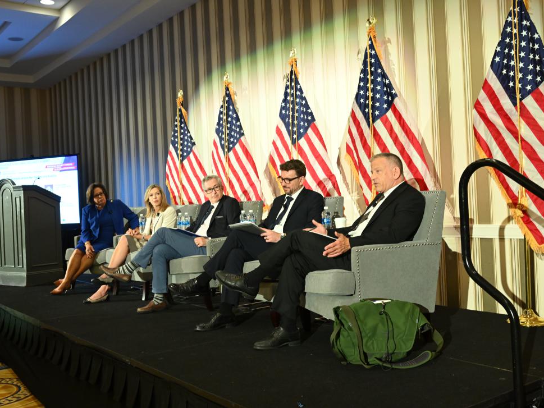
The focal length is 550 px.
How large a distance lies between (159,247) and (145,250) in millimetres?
165

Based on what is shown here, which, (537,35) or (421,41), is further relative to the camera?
(421,41)

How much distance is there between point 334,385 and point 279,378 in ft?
0.83

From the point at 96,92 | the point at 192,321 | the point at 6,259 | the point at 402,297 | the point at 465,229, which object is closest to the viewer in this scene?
the point at 465,229

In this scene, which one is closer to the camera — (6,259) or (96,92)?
(6,259)

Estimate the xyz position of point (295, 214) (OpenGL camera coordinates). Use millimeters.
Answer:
(168, -76, -3941)

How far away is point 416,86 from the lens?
13.7ft

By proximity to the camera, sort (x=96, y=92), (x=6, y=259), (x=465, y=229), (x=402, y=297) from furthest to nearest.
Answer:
1. (x=96, y=92)
2. (x=6, y=259)
3. (x=402, y=297)
4. (x=465, y=229)

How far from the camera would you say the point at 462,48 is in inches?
153

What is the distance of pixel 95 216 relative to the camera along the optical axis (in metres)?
5.44

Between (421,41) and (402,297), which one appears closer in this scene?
(402,297)

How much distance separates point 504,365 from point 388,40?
277cm

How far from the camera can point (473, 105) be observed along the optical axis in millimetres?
3829

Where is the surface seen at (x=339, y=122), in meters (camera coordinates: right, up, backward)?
(0.58, 0.71, -4.82)

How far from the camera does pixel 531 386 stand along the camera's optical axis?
2.14m

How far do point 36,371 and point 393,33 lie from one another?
3572 millimetres

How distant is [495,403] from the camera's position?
1994 millimetres

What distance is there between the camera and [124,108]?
314 inches

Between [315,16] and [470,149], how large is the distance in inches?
78.4

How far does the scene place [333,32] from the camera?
480 cm

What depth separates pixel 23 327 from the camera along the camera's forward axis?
411 centimetres

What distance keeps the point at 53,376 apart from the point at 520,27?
12.0 ft

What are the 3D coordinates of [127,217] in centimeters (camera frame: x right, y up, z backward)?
(-148, -14, -563)
